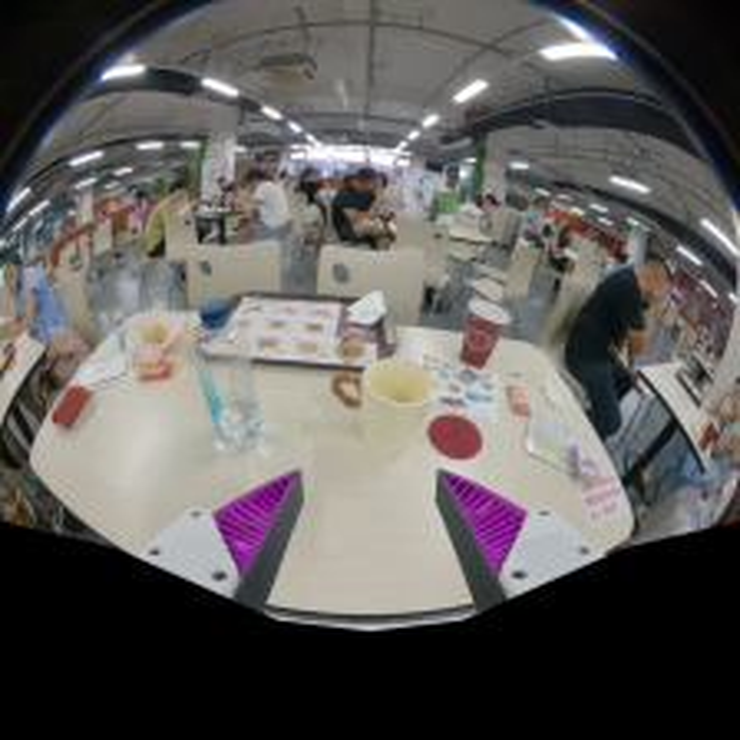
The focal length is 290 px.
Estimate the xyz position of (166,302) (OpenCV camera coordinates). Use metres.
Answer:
(-1.933, -0.623, 2.157)

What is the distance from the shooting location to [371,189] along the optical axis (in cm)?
230.4

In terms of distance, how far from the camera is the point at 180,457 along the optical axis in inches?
12.77

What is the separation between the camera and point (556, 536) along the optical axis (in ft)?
0.226

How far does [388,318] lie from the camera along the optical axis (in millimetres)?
642

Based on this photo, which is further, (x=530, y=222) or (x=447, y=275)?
(x=530, y=222)

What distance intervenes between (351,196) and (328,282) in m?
2.010

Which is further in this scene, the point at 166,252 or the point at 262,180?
the point at 262,180

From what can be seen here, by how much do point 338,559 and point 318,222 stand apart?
3953 millimetres

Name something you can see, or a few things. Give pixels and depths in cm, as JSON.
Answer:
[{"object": "red cup", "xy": [480, 341], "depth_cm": 54.9}, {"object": "pale round table", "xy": [365, 546], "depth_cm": 28.0}, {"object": "red disc", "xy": [457, 434], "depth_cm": 43.4}]

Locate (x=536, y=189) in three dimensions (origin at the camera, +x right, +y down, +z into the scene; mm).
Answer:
(4225, -4569, 5365)

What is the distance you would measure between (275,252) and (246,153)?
7001mm

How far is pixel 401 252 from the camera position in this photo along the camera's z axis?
0.859 m

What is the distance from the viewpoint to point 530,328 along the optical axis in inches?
105.00

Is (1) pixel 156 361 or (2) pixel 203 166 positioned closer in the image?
(1) pixel 156 361

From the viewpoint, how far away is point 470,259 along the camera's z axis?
9.113 feet

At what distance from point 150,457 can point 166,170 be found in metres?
7.466

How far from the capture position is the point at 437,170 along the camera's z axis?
574.2cm
